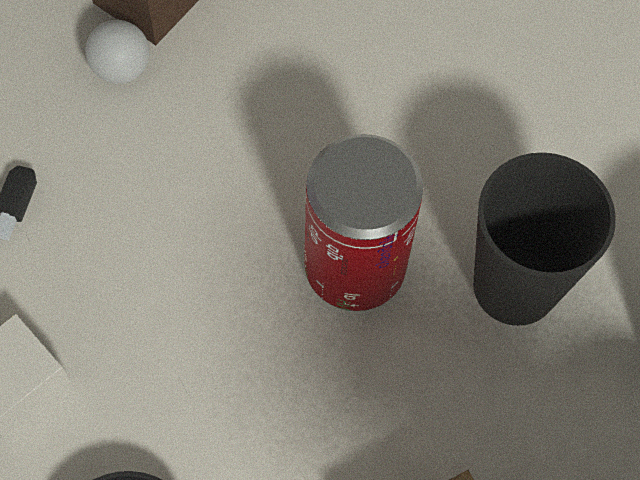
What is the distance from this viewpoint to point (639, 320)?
0.818 meters

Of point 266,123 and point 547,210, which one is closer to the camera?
point 547,210

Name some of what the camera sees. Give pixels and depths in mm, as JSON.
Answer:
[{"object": "can", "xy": [360, 220], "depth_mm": 708}]

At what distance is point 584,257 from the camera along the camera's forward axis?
762 millimetres

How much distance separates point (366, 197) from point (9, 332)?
236 mm

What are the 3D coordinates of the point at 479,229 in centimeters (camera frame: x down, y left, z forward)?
(-0.6, -9.1, 72.7)

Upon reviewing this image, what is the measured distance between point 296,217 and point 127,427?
0.175 m

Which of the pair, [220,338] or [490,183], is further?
[220,338]

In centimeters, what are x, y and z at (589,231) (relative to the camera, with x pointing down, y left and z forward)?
(-0.5, -16.0, 75.8)

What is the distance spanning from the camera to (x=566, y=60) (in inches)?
35.22

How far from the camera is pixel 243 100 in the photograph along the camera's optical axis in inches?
34.50

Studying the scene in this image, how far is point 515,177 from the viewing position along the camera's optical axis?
2.468 ft

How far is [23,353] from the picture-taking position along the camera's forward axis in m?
0.768

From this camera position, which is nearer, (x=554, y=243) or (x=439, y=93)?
(x=554, y=243)

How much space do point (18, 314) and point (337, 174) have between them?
0.236m

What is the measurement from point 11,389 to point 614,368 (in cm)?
37.1

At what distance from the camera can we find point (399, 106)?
0.877 meters

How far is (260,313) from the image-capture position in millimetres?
814
